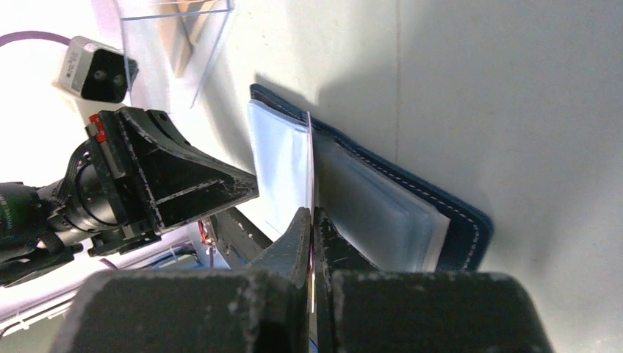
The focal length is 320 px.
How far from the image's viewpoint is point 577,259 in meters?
0.078

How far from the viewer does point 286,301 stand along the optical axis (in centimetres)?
4.1

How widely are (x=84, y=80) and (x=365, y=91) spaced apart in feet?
0.770

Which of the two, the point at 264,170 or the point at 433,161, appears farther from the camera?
the point at 264,170

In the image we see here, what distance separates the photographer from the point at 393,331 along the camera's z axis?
0.101 ft

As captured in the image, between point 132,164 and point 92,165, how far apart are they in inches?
1.68

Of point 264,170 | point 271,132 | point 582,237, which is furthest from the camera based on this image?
point 264,170

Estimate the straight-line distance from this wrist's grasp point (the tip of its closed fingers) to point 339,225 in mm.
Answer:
16

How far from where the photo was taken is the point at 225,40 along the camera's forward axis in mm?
218

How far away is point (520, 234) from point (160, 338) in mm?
93

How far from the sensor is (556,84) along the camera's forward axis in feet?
0.230

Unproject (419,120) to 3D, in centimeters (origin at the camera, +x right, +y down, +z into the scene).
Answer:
(3.5, -1.9, 10.5)

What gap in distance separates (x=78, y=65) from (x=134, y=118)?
2.55 inches

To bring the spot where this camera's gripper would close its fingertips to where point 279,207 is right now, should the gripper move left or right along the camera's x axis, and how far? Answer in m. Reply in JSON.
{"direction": "left", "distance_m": 0.022}

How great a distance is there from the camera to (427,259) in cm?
11.6

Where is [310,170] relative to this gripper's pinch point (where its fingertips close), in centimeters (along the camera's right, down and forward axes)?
(-0.1, -2.1, 1.0)

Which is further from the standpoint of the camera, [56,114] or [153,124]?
[56,114]

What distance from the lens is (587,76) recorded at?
0.065 meters

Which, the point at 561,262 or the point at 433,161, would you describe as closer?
the point at 561,262

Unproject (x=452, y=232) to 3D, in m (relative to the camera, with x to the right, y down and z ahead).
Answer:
(0.047, 0.019, 0.107)

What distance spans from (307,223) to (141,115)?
0.195 metres

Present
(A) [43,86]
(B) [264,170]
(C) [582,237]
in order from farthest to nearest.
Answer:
(A) [43,86]
(B) [264,170]
(C) [582,237]

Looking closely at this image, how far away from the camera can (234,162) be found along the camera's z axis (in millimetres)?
295

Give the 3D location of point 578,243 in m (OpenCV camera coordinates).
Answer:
(0.065, 0.016, 0.077)

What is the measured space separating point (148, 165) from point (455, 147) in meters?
0.221

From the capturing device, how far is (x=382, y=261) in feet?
0.424

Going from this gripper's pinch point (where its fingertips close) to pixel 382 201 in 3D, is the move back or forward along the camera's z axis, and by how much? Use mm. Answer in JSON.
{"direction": "back", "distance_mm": 27}
